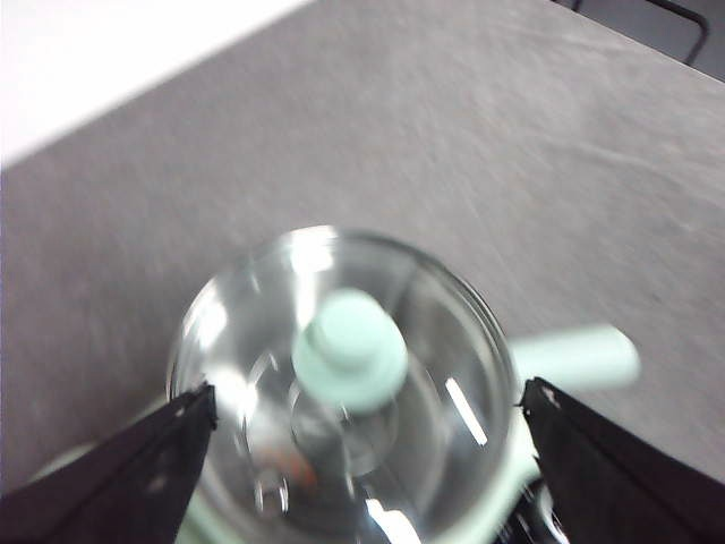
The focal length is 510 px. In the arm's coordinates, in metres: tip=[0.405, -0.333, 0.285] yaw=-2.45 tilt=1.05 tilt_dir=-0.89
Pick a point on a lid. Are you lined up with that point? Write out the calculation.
Lid: at (354, 359)
Spot straight below the gripper: (368, 520)
Error right in the image ≈ -0.007 m
Error up in the image ≈ 0.048 m
Image right, in the arm's axes = (cos(yaw), sin(yaw)) = (cos(-2.45), sin(-2.45)) = (-0.770, -0.638)
Image up, in the arm's axes = (-sin(yaw), cos(yaw)) = (0.638, -0.770)
Move = error right × image right + error up × image up = -0.007 × (-0.770, -0.638) + 0.048 × (0.638, -0.770) = (0.036, -0.032) m
Goal = tip + move = (0.405, -0.333) + (0.036, -0.032) = (0.441, -0.365) m
Length of the move = √(0.036² + (-0.032)²) = 0.048 m
Lined up (within 0.02 m)? 0.048 ≥ 0.02, so no
